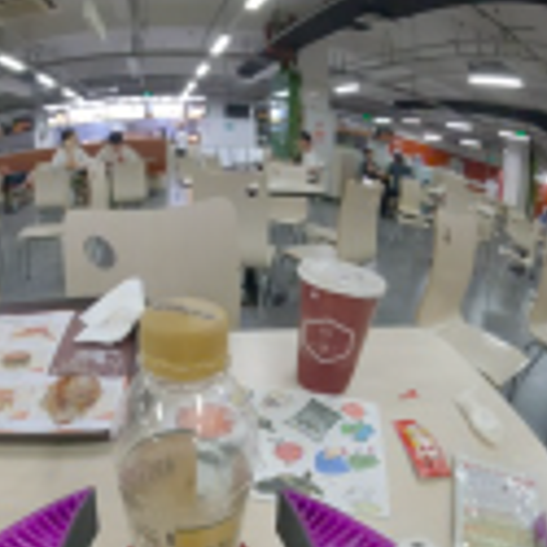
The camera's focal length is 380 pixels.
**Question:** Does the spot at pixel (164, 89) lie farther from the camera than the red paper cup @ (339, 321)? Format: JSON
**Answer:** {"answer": true}

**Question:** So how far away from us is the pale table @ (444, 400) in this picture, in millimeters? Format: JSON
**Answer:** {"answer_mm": 410}

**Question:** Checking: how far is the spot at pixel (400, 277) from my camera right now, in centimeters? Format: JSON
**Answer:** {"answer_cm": 354.7}

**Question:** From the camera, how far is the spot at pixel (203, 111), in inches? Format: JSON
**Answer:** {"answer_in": 279.8}

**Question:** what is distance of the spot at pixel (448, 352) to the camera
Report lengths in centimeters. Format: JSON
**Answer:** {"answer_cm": 53.1}

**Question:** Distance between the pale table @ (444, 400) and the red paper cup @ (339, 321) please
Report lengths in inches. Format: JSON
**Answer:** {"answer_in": 7.2}

